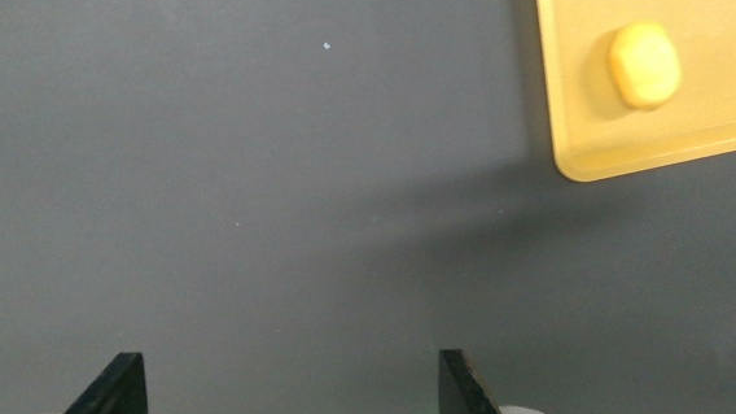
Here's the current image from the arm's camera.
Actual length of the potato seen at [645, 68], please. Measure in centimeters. 8.4 centimeters.
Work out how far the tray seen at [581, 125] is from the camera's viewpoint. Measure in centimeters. 56.5 centimeters.
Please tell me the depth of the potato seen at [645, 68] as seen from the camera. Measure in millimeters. 494 millimeters.
